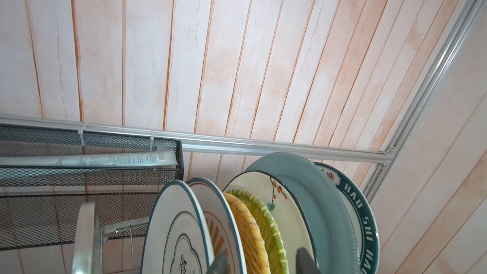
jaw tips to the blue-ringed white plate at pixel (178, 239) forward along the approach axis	7.9 centimetres
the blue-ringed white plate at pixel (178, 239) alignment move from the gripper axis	7.9 centimetres to the left; 7.9 centimetres down
